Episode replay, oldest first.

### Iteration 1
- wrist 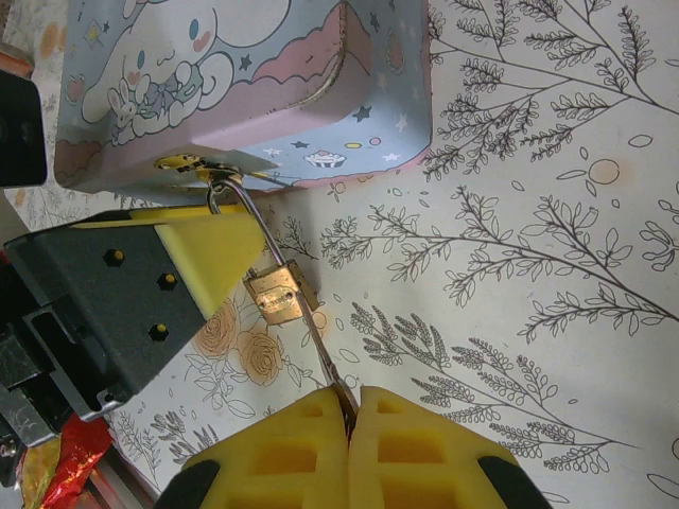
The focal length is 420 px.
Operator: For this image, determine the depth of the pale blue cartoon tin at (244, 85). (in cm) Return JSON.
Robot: {"result_cm": 13.4}
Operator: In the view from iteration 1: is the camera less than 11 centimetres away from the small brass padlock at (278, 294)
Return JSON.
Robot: {"result": false}

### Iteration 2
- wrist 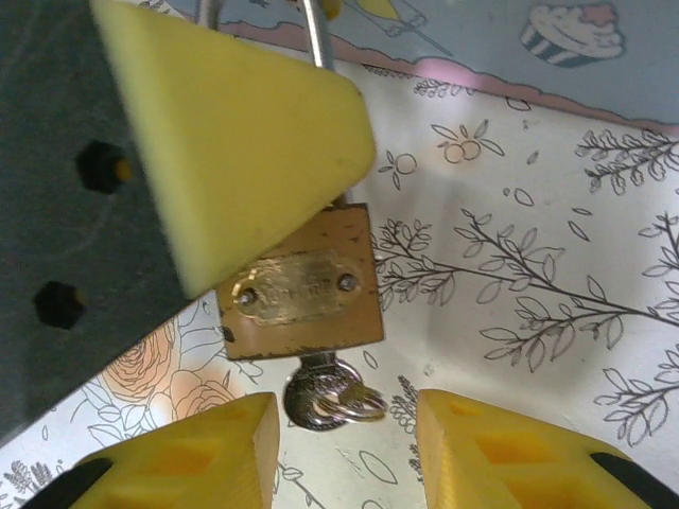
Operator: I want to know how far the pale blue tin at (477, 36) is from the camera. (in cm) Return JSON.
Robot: {"result_cm": 10.6}
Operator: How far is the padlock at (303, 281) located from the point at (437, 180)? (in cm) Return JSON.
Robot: {"result_cm": 5.2}
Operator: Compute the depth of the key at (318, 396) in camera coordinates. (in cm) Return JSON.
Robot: {"result_cm": 8.6}

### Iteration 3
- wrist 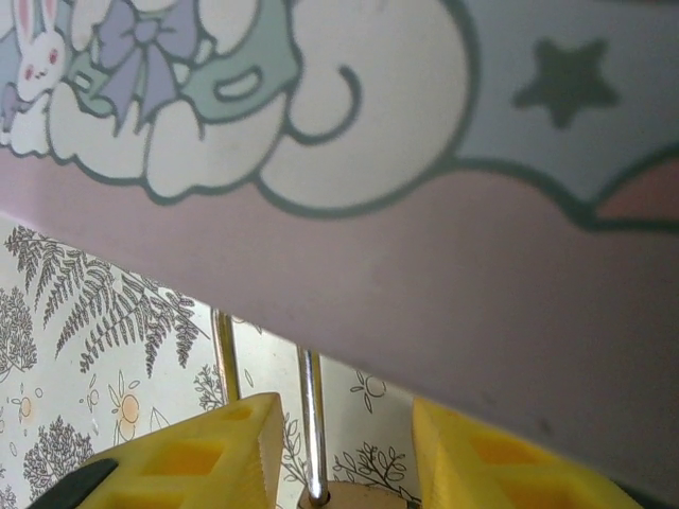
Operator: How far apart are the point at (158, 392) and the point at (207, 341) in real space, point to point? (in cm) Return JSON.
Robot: {"result_cm": 3.2}
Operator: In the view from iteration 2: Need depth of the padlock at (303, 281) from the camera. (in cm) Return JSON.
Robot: {"result_cm": 7.2}
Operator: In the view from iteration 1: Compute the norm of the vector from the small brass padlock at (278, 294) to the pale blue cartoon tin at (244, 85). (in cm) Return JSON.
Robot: {"result_cm": 9.2}
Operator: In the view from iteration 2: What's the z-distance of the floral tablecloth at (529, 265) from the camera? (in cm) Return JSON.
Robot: {"result_cm": 9.6}
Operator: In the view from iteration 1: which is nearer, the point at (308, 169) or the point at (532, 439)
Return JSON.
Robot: {"result": "point at (532, 439)"}
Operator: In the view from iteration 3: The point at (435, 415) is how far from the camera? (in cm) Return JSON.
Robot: {"result_cm": 7.7}
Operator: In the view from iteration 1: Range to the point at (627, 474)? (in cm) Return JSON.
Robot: {"result_cm": 12.8}
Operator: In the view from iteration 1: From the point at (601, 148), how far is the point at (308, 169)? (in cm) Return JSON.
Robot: {"result_cm": 11.2}
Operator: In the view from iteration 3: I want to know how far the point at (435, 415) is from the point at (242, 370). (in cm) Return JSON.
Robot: {"result_cm": 7.4}
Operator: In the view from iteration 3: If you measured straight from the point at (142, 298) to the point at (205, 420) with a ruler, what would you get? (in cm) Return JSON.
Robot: {"result_cm": 9.9}
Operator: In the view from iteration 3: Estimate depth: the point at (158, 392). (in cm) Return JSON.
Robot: {"result_cm": 15.1}
